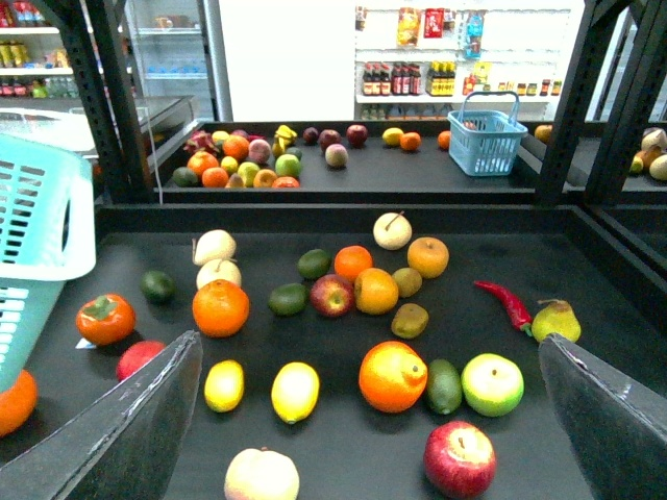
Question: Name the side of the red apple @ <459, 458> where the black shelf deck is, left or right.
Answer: right

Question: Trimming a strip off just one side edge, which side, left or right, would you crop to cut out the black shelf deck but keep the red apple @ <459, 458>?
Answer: right

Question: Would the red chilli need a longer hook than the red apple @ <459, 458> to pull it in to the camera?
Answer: yes

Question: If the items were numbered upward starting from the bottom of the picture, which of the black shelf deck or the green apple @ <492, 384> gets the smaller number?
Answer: the green apple

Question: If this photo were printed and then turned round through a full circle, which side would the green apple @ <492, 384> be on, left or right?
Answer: right

